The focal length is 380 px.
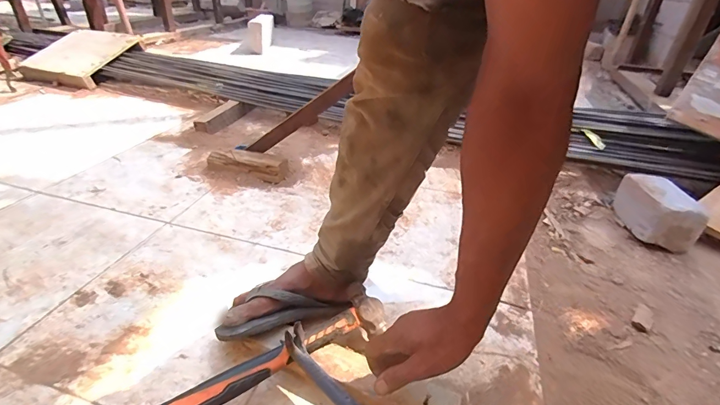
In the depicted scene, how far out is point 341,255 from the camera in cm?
57.7

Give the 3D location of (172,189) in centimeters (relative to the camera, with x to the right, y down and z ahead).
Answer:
(-49.9, -3.4, 99.8)

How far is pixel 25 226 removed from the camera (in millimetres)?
797

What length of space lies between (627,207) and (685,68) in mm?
1401

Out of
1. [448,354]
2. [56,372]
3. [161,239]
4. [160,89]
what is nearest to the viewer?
[448,354]

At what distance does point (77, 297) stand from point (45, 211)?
332 millimetres

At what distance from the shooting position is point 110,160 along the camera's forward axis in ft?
3.60

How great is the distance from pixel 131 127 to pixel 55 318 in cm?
92.3

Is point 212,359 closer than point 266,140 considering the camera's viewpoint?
Yes

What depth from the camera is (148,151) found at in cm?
117.8

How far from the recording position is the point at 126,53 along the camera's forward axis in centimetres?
181.3

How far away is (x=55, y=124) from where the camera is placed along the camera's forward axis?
126.0 centimetres

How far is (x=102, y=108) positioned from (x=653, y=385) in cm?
179.2

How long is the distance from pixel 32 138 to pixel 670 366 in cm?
171.1

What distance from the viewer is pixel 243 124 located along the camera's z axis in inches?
56.87

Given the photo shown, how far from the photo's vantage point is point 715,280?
83.0cm

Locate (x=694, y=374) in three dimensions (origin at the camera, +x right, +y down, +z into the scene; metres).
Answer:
(0.530, 0.273, 0.628)

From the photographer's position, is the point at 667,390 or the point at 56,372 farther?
the point at 667,390

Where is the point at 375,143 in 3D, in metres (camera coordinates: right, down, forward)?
(0.018, -0.069, 0.452)

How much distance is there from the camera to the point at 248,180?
1.06 meters

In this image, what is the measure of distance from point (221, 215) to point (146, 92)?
3.563 ft

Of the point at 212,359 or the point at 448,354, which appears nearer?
the point at 448,354

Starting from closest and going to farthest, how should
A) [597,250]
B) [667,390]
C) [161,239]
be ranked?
[667,390] → [161,239] → [597,250]
